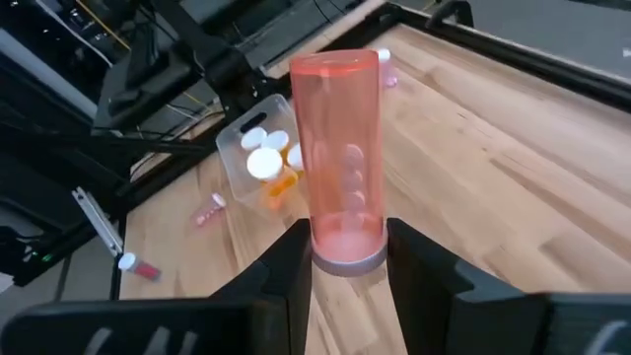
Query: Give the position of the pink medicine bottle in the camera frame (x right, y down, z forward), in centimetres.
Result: (0.3, -2.8, 8.8)
